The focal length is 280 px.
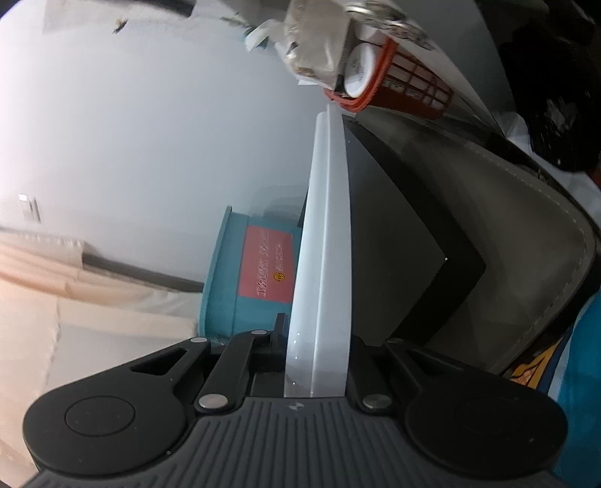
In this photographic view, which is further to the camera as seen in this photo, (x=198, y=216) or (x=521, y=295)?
(x=198, y=216)

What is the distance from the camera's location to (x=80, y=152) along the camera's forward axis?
454mm

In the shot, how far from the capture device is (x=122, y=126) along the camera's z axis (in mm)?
437

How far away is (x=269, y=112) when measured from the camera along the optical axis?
1.487 ft

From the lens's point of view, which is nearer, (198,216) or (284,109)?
(284,109)

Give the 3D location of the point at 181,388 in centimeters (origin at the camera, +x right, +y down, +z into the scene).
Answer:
(-3.0, 3.5, 6.2)

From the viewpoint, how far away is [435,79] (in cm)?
17.7

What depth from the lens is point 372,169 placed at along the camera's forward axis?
0.26 metres

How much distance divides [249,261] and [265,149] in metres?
0.22

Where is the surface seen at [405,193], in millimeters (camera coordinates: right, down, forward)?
(83, -47, 201)

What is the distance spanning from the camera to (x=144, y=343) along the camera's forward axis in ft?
1.61

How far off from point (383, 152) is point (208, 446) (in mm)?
312

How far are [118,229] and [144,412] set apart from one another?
69.7 centimetres

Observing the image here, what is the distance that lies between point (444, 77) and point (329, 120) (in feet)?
0.32

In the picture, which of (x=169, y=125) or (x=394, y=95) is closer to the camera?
(x=394, y=95)

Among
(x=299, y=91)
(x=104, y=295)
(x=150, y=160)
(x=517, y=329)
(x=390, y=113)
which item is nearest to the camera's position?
(x=517, y=329)

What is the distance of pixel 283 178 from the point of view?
54.2 cm

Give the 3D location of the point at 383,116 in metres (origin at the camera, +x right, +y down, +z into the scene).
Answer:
(0.126, -0.200, 0.357)

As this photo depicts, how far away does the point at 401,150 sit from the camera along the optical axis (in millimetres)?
299

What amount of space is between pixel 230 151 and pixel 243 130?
51mm

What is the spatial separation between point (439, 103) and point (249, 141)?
37.1cm

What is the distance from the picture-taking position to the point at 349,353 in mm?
83

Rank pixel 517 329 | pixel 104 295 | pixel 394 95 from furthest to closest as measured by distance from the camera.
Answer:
pixel 104 295 > pixel 394 95 > pixel 517 329
